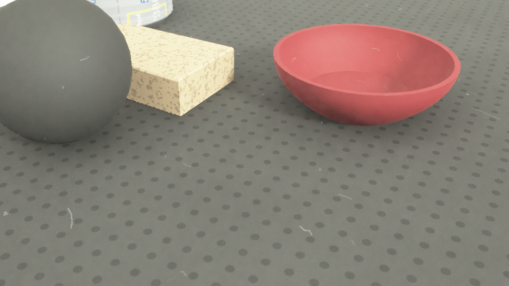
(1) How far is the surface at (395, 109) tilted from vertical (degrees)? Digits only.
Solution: 26
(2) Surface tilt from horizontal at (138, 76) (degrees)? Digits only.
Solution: 90
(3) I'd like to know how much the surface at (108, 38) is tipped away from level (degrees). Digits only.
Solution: 63
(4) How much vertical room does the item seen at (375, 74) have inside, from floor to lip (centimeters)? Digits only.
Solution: 2.3
